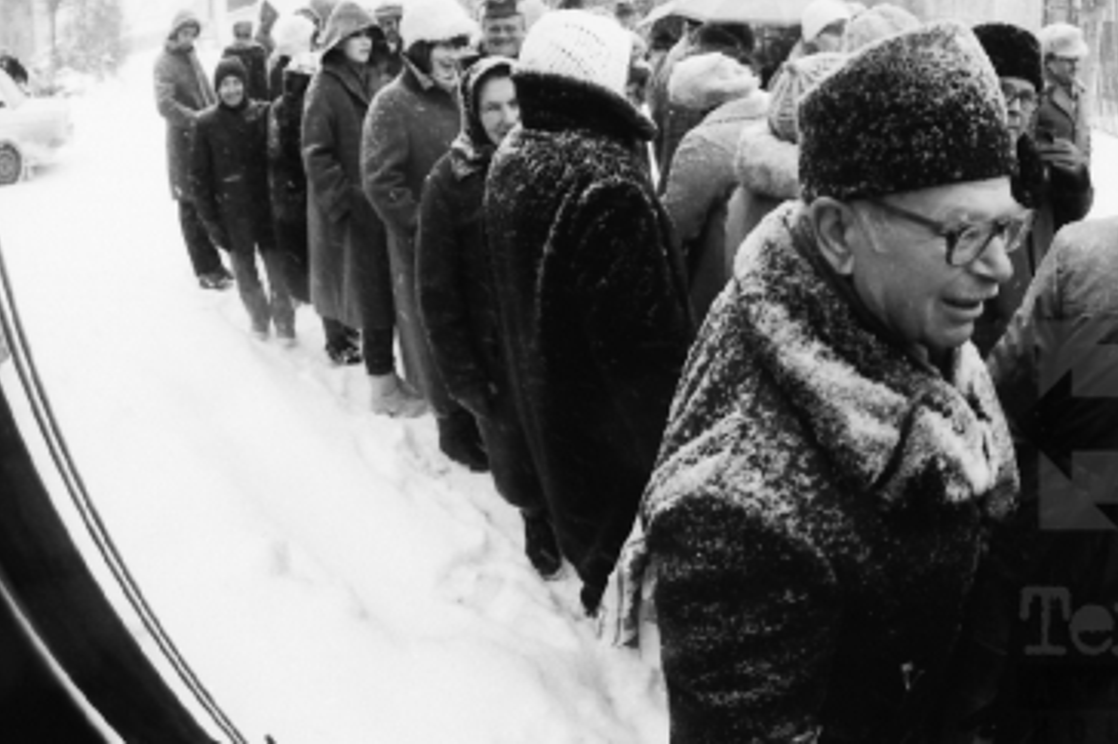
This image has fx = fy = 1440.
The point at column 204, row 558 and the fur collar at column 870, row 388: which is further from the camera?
fur collar at column 870, row 388
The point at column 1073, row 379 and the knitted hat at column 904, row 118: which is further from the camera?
point at column 1073, row 379
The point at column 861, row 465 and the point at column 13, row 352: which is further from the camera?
point at column 861, row 465
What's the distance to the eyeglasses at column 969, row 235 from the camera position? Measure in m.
1.78
